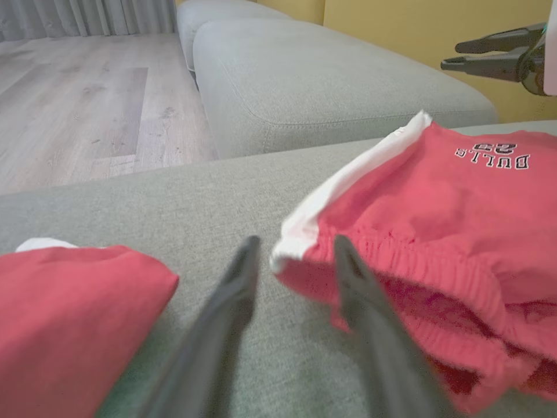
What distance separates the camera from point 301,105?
0.472 meters

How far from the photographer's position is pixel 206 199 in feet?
0.715

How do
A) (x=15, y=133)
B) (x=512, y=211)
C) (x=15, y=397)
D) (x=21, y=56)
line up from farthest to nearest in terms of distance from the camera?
(x=21, y=56) → (x=15, y=133) → (x=512, y=211) → (x=15, y=397)

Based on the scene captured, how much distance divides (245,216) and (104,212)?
101 mm

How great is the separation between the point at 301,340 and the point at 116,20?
11.418 feet

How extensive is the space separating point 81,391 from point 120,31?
3484mm

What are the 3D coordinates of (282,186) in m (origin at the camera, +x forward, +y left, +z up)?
(0.232, -0.004, 0.018)

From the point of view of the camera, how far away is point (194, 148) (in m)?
1.063

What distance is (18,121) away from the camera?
122.0 cm

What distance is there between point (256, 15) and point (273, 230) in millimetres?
1476

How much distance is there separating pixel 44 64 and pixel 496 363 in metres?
2.649

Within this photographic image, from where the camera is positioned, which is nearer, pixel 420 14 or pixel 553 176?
pixel 553 176

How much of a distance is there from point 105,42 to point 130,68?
38.71 inches

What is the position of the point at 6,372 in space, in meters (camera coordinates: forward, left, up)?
(0.076, 0.075, -0.045)

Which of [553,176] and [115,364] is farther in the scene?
[553,176]

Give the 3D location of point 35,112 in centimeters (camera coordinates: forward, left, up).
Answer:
(129.2, 107.3, 42.8)

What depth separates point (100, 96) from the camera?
1.456 metres

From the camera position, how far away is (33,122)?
1.216 metres

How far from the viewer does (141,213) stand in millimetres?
204

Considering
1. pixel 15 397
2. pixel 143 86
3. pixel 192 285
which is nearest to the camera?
pixel 15 397

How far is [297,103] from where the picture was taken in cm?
47.6

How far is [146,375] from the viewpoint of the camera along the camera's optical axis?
11.4 centimetres

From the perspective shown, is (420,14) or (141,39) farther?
(141,39)
